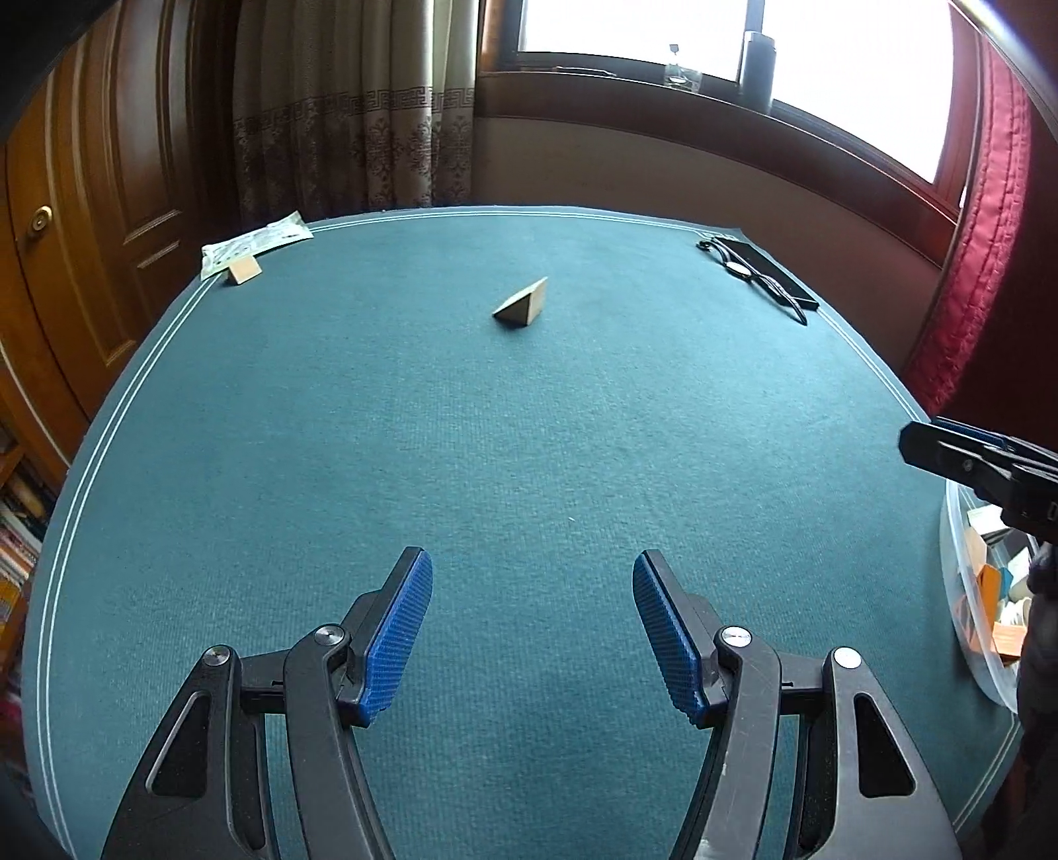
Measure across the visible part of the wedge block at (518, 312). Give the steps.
Physical span ~ 4.0 cm
Edges: (503, 325), (546, 289)
Apparent span = sqrt((546 - 503)**2 + (325 - 289)**2) = 56 px
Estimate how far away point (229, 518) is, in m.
0.158
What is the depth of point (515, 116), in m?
0.638
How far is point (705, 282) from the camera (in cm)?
36.7
